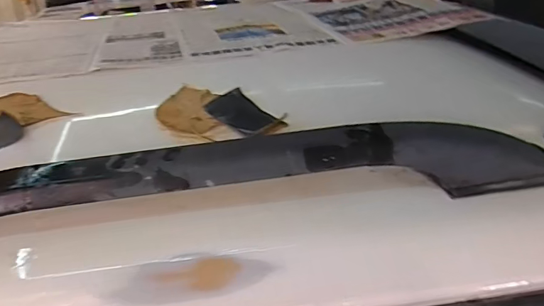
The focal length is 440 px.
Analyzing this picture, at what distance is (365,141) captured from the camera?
0.487 m

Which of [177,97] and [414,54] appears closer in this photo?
[177,97]

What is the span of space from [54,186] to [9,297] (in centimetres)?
11.1

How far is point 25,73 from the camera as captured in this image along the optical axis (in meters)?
0.752

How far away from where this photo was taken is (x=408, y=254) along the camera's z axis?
18.94 inches

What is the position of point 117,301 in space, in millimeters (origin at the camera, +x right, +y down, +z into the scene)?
(-146, 140, 406)

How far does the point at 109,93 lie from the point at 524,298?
23.43 inches

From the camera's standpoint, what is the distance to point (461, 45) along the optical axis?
82.3 centimetres

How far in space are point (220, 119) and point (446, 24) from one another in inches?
22.11

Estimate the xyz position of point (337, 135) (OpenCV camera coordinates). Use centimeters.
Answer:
(6.7, -2.0, 48.9)

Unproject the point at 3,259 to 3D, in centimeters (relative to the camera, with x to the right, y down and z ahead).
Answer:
(-26.6, 10.7, 40.5)

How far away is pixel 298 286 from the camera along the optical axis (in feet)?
1.445

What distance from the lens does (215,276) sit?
1.402 ft

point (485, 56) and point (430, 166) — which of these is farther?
point (485, 56)

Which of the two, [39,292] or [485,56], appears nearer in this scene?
[39,292]

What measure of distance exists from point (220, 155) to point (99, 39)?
2.159 feet

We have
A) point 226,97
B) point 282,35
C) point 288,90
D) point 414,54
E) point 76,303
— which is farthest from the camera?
point 282,35

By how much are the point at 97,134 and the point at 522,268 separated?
0.491m

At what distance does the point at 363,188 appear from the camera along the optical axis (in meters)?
0.521

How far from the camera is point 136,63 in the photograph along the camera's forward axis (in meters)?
0.789

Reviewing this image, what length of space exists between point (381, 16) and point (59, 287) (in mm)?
883

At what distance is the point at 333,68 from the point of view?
2.536ft

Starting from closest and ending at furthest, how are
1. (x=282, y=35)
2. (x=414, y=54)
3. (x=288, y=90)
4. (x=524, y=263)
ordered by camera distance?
1. (x=524, y=263)
2. (x=288, y=90)
3. (x=414, y=54)
4. (x=282, y=35)
